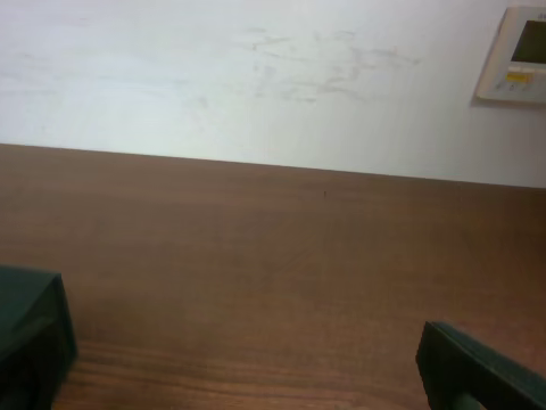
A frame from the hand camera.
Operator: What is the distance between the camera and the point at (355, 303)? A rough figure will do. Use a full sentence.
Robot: Relative to the camera, the point at (355, 303) sits at a depth of 0.36m.
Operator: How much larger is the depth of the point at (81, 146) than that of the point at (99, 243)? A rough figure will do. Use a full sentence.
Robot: Taking the point at (99, 243) as the reference, the point at (81, 146) is farther away by 0.21m.
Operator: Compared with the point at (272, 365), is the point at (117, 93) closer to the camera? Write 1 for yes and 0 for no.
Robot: 0
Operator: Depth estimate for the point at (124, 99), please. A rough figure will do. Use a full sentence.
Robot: The estimated depth of the point at (124, 99) from the camera is 0.56m.
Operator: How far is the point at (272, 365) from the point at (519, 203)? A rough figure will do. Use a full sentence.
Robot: The point at (272, 365) and the point at (519, 203) sit about 0.51m from each other.
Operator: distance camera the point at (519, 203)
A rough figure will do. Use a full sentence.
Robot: The distance from the camera to the point at (519, 203) comes out to 0.60m.
